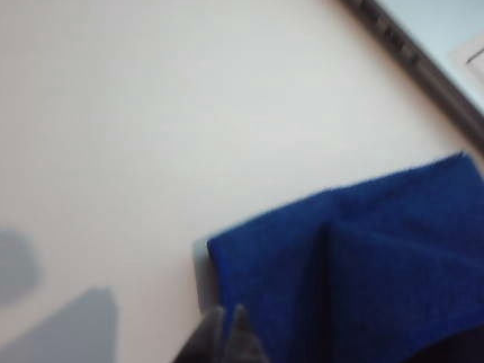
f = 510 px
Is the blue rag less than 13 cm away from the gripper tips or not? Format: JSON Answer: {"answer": true}
